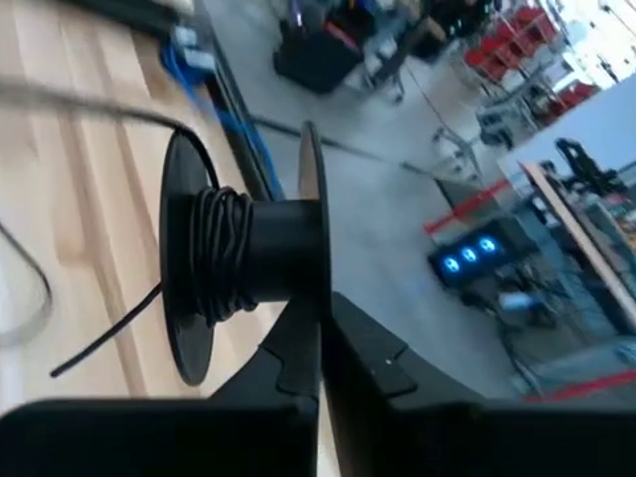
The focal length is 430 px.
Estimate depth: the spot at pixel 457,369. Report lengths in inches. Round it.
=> 95 in
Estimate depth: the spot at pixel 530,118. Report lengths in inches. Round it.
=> 174 in
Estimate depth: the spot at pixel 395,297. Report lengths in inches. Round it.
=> 91 in
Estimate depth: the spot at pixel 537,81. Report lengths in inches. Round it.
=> 186 in
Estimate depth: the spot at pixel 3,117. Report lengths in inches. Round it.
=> 13 in
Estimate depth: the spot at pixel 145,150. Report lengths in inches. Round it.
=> 17 in
